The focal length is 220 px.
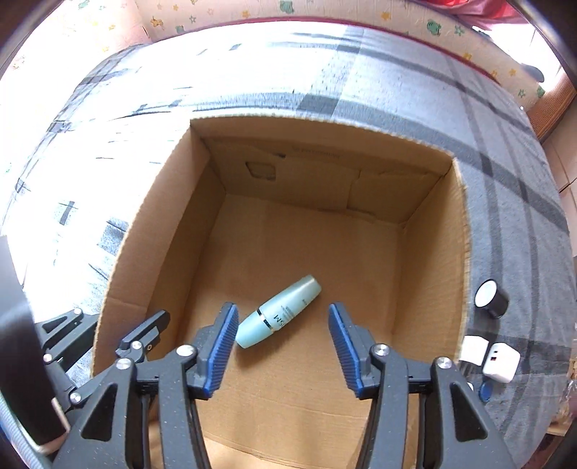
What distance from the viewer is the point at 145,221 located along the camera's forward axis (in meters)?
0.136

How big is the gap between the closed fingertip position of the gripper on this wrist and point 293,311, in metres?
0.053

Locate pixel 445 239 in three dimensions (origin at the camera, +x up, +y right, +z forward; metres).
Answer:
(0.008, 0.109, 0.123)

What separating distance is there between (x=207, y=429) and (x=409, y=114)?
517 millimetres

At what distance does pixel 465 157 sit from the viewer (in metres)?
0.244

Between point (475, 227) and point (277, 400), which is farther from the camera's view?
point (475, 227)

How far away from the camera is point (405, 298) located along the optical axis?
17.7 cm

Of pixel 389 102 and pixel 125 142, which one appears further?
pixel 125 142

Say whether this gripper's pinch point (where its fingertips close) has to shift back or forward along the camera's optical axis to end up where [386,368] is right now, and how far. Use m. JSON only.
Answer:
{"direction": "back", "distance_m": 0.064}

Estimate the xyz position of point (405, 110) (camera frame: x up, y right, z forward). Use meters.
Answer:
(0.239, 0.206, 0.282)

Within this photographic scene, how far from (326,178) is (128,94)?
2.238 feet

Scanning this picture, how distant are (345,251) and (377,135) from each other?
11.8 cm

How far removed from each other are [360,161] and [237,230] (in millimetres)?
143

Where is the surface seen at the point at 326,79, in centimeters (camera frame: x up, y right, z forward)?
(32.0, 7.7, 31.9)

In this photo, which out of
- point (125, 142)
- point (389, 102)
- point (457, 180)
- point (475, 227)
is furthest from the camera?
point (125, 142)

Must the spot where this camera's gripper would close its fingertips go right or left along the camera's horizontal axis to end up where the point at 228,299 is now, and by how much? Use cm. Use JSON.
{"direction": "left", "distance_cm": 5.7}

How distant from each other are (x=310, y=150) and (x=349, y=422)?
0.245 meters

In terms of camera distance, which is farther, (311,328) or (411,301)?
(311,328)

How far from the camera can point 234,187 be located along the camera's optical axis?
0.770 feet

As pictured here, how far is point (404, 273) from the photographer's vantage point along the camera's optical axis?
0.192 m

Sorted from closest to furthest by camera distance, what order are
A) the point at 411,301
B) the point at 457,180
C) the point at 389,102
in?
the point at 457,180 → the point at 411,301 → the point at 389,102

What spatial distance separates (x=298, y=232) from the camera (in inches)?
8.92

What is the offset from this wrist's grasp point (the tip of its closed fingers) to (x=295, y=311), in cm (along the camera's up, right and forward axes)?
(-1.4, 0.8, 5.1)

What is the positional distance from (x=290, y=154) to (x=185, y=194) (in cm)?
9.3

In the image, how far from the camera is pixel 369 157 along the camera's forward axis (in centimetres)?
14.6

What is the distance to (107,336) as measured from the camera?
0.110 meters

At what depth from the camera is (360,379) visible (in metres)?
0.067
